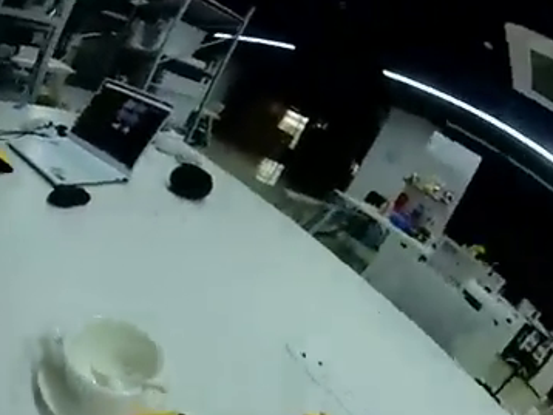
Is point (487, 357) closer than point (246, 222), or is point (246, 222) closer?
point (246, 222)

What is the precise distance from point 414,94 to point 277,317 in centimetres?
494.9

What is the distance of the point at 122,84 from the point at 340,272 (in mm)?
936

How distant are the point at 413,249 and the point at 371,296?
88.32 inches

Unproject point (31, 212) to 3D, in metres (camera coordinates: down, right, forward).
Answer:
(-0.011, -0.462, 0.497)

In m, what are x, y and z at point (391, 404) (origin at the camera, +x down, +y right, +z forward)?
(0.348, 0.223, 0.491)

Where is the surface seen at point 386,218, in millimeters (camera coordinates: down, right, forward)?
(93, 1293, 3678)

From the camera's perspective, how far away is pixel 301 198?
3.437 m

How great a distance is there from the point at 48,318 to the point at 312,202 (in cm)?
334.8

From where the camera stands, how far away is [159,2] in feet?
8.242

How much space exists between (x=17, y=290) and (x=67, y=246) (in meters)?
0.153

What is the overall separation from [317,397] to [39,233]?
1.766ft

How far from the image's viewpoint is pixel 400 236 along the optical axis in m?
3.061

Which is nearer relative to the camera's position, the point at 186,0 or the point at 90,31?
the point at 186,0

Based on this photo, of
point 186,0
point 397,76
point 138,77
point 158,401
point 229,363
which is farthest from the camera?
point 397,76

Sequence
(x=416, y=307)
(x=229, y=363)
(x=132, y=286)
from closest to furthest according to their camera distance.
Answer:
(x=229, y=363) < (x=132, y=286) < (x=416, y=307)

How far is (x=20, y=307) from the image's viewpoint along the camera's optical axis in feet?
0.992

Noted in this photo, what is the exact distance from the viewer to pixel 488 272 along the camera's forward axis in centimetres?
413.0

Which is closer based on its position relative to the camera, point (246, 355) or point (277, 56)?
point (246, 355)

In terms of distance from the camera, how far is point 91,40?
4855mm

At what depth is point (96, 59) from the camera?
5.009 meters

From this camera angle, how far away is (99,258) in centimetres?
48.6

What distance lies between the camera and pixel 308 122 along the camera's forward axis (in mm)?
5756
